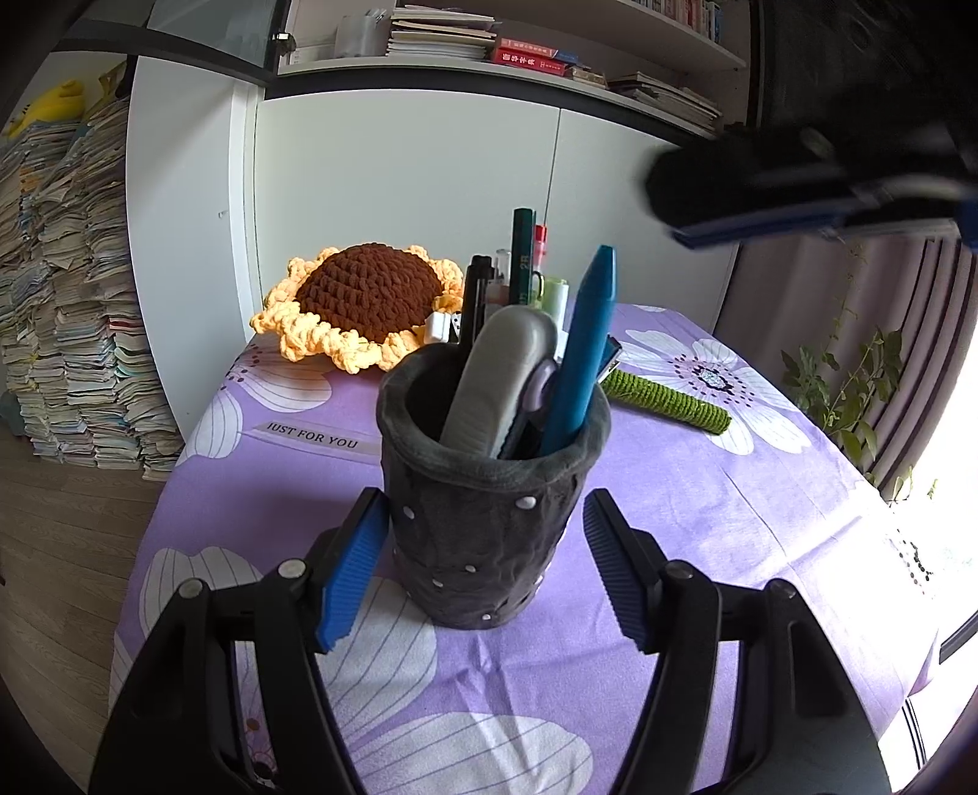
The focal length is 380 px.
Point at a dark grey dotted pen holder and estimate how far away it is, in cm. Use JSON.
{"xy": [480, 525], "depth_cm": 9.6}
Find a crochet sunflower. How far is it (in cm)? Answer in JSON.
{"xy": [358, 304], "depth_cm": 26.8}
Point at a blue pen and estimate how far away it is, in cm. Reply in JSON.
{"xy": [596, 296], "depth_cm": 8.5}
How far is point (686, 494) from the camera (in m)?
0.217
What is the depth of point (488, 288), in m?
0.118
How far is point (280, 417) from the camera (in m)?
0.234
